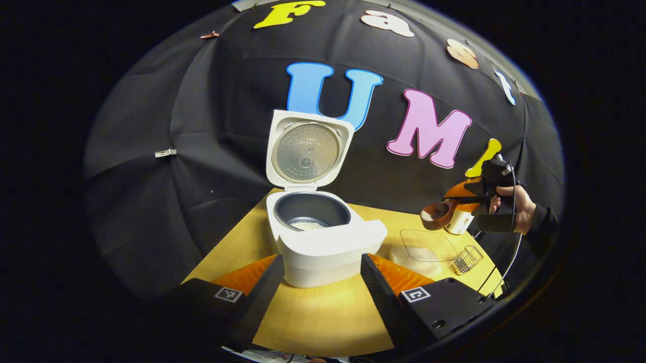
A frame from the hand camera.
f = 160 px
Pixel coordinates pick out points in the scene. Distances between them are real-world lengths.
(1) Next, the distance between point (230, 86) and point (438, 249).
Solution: about 1146 millimetres
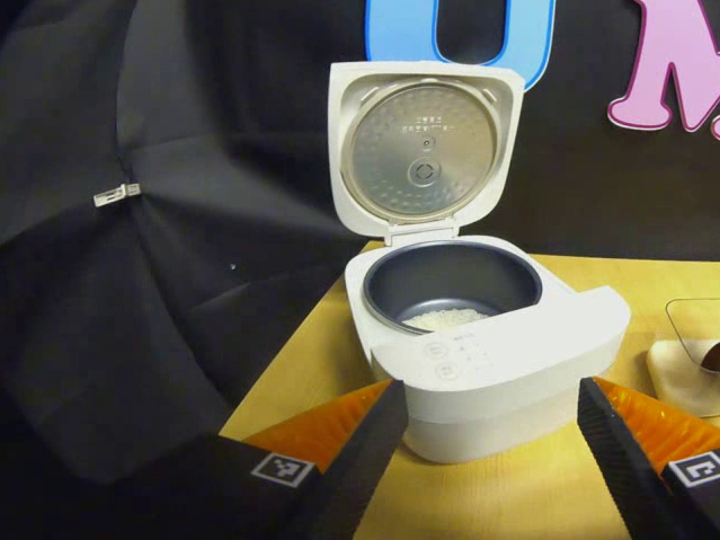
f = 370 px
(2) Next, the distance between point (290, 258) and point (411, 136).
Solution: about 496 millimetres
